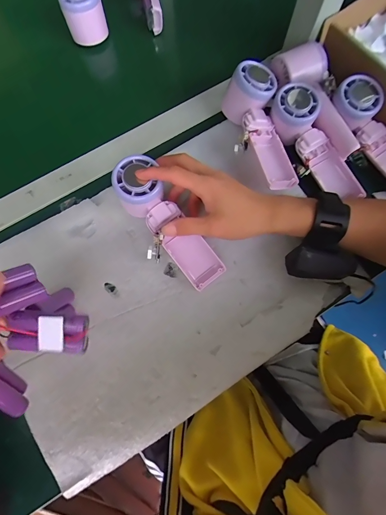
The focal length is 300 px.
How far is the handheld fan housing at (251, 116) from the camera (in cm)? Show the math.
Endpoints: (245, 60), (274, 190)
Real size ≈ 16.8 cm
Apparent size = √((274 - 245)² + (190 - 60)²) = 133 px
Depth = focal length · real size / apparent size = 300 · 16.8 / 133 = 37.9 cm
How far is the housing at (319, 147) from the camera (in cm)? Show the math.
Endpoints: (286, 83), (364, 197)
Real size ≈ 17.8 cm
Apparent size = √((364 - 286)² + (197 - 83)²) = 138 px
Depth = focal length · real size / apparent size = 300 · 17.8 / 138 = 38.7 cm
